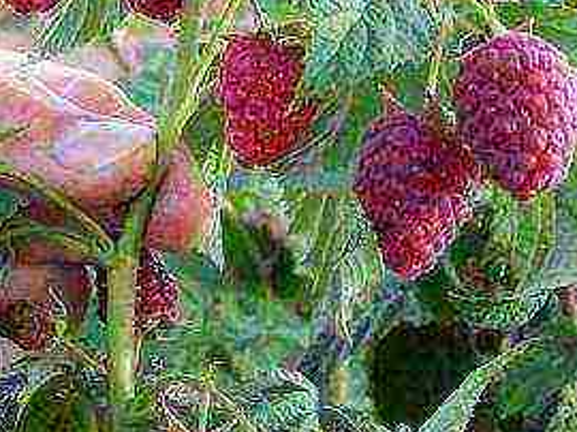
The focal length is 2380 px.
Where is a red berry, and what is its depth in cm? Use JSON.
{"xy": [413, 189], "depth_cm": 36.3}
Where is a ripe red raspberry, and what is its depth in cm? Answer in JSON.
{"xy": [520, 112], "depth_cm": 34.3}
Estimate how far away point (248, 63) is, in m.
0.387
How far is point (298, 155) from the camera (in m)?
0.406
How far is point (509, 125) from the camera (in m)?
0.343
